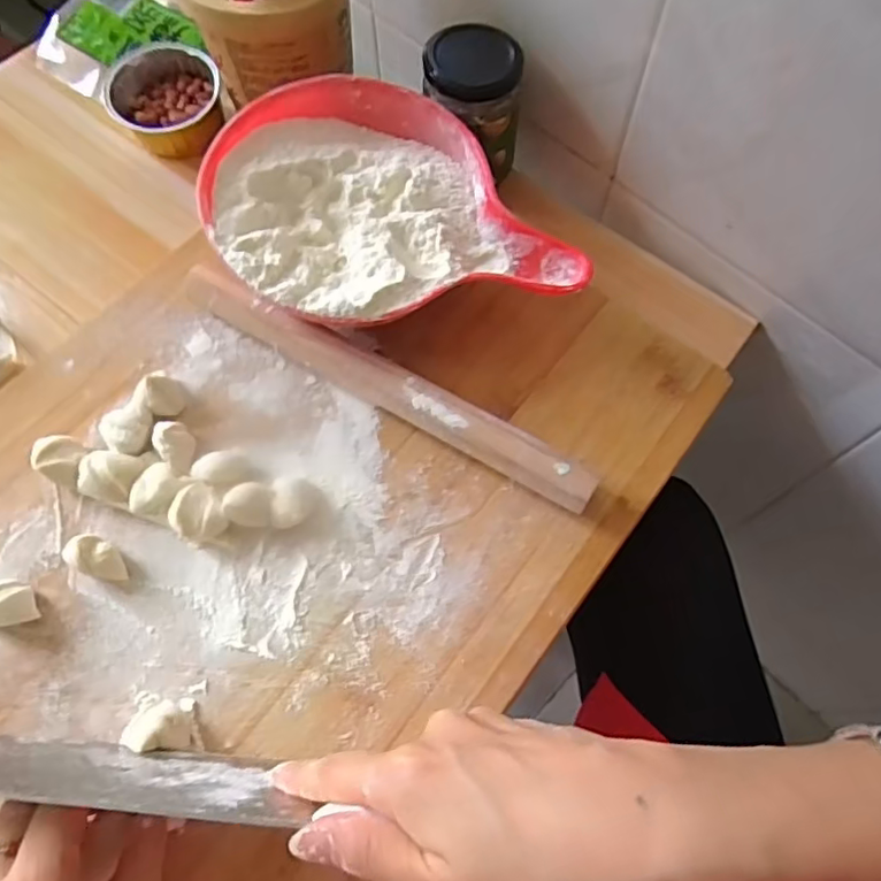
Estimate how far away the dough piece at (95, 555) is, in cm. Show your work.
Edges: (65, 544), (129, 576)
Physical size: about 3.8 cm
Apparent size = sqrt((129 - 65)^2 + (576 - 544)^2) = 72 px
Focal length: about 650 px
Depth = focal length * physical size / apparent size = 650 * 3.8 / 72 = 34.3 cm
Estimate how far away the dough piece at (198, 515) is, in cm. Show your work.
Edges: (168, 521), (227, 521)
Physical size: about 3.2 cm
Apparent size = 227 - 168 = 59 px
Depth = focal length * physical size / apparent size = 650 * 3.2 / 59 = 35.3 cm
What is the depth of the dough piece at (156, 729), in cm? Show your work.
Edges: (121, 733), (193, 733)
Physical size: about 3.5 cm
Apparent size = 193 - 121 = 72 px
Depth = focal length * physical size / apparent size = 650 * 3.5 / 72 = 31.6 cm
